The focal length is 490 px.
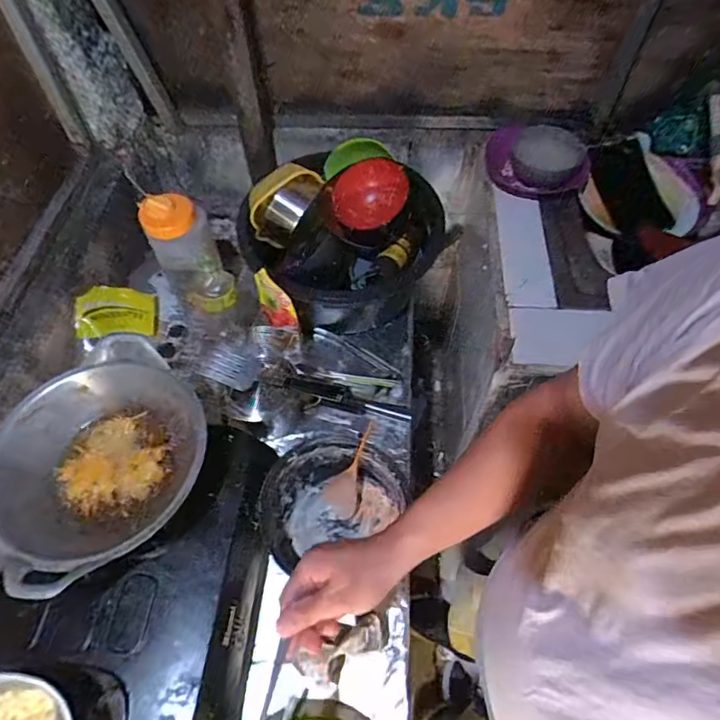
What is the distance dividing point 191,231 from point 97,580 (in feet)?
1.94

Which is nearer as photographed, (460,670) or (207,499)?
(207,499)

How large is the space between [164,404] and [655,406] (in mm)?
706

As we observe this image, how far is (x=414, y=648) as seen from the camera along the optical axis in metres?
1.26

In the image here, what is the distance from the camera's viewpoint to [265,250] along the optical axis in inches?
40.32

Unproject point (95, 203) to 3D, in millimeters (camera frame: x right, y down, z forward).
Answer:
(-612, -362, 1134)

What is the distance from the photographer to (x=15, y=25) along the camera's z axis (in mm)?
920

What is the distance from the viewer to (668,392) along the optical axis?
0.897 ft

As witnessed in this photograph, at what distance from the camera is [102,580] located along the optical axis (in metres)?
0.71

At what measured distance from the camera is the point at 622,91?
3.884 ft

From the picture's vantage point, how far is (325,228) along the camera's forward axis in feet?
3.30

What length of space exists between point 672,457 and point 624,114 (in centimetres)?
127.5

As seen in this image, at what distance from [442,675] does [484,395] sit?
77.7cm

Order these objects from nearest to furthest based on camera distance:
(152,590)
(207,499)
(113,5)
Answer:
(152,590) < (207,499) < (113,5)

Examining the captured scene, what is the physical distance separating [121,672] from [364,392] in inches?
23.71

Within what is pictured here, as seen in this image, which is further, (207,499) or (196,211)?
(196,211)

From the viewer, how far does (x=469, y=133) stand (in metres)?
1.26

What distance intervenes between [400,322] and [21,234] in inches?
30.96

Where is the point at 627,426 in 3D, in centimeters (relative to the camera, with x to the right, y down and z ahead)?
(16.4, 4.1, 29.9)

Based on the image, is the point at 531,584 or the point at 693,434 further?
the point at 531,584

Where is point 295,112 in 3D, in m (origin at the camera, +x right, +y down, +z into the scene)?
(-0.161, -0.617, 1.218)

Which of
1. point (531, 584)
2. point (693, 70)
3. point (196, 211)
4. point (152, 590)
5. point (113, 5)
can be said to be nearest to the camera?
point (531, 584)

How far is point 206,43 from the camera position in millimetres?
1032
